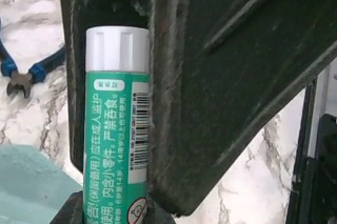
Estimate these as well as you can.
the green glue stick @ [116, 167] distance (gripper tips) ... 39 millimeters
